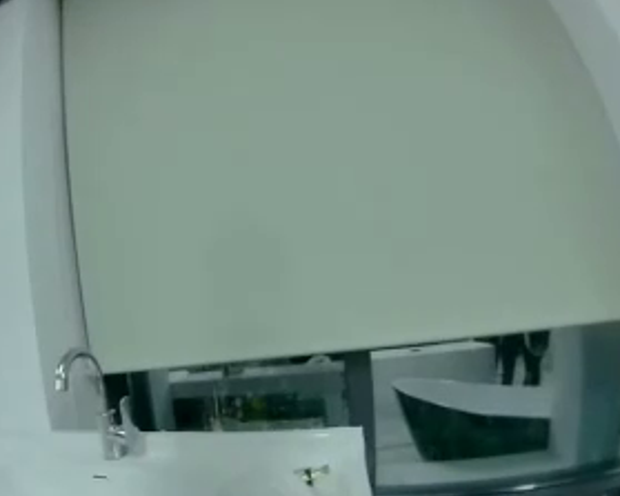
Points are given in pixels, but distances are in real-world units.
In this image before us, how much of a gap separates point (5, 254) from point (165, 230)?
0.472 meters

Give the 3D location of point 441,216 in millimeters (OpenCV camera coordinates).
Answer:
(290, -75, 802)

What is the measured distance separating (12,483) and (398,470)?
1.242 metres

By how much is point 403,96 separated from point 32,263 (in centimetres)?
102.3

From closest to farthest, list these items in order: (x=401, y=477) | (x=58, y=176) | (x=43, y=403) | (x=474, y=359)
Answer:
(x=43, y=403), (x=58, y=176), (x=401, y=477), (x=474, y=359)

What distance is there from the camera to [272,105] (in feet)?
2.879

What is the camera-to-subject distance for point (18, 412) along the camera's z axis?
601mm

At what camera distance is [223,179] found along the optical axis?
85.3cm

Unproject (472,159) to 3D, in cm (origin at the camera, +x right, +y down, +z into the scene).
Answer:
(37.3, -21.0, 82.2)

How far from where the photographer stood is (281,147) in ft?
2.804

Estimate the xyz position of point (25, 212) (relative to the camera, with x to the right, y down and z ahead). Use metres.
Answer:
(-0.737, -0.150, 0.715)

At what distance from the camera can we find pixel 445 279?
777 mm

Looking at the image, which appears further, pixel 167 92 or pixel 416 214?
pixel 167 92

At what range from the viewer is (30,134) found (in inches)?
31.42

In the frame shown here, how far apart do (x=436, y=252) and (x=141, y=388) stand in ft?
3.356

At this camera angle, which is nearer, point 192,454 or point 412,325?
point 192,454

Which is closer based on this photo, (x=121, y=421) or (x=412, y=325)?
(x=121, y=421)

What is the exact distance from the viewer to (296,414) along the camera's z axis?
4.293 feet

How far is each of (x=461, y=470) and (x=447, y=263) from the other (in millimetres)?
817

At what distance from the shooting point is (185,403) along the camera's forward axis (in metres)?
1.326

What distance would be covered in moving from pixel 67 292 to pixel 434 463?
1.447 m

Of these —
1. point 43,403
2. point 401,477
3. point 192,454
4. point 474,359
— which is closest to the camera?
point 192,454

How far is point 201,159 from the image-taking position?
2.846ft
